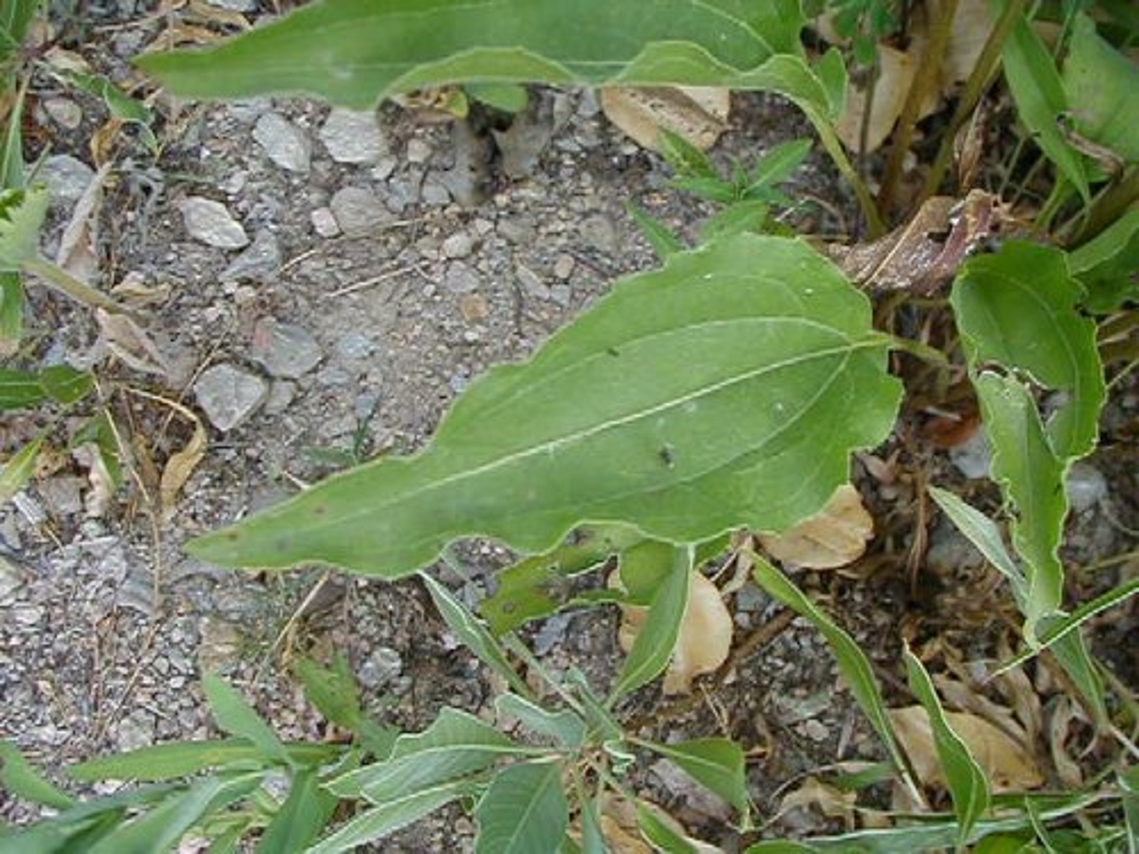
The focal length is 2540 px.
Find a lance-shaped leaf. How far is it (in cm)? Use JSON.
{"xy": [627, 427], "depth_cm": 52.4}
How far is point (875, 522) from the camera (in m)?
0.66
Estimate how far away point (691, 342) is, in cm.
53.6
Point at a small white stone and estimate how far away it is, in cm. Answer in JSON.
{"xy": [212, 224], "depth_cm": 65.9}
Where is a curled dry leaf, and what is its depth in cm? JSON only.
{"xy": [978, 743], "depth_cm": 64.5}
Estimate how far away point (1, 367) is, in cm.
65.7
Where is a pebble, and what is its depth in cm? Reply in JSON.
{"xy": [228, 395], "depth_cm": 65.0}
